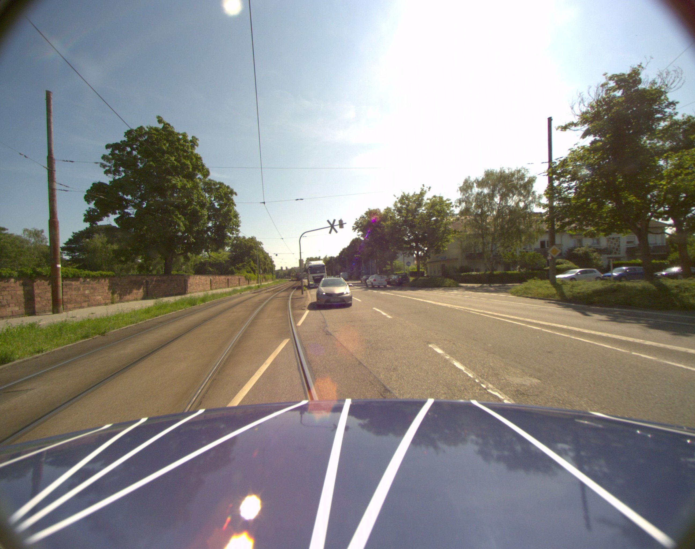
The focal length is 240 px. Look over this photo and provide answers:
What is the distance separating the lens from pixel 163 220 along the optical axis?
18908 millimetres

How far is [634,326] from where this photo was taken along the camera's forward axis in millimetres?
6745

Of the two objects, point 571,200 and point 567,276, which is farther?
point 567,276

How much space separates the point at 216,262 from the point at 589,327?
267ft

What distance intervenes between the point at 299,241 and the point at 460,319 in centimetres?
1415

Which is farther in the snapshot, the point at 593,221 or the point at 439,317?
the point at 593,221

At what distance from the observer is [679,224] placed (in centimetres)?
1441

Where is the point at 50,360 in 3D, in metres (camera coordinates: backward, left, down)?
(-5.55, 6.79, 1.90)

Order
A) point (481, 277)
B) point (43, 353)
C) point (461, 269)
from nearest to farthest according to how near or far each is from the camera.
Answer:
1. point (43, 353)
2. point (481, 277)
3. point (461, 269)

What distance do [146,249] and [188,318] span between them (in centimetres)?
1309

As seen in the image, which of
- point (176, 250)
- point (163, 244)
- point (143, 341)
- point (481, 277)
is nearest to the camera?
point (143, 341)

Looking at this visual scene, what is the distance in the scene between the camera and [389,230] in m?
31.2

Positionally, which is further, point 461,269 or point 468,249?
point 461,269

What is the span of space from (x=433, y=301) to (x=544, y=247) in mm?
30205

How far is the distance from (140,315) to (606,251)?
5058 cm

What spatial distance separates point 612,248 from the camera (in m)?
34.9

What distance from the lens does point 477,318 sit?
8.34m

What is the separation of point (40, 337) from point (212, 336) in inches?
175

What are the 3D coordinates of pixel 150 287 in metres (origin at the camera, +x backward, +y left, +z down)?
(-19.92, 16.22, 0.85)

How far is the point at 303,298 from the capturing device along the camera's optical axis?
1796cm

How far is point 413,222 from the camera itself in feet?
94.6

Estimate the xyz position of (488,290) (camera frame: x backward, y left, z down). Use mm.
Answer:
(-20159, -11539, 1084)

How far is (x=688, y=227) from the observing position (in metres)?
15.5
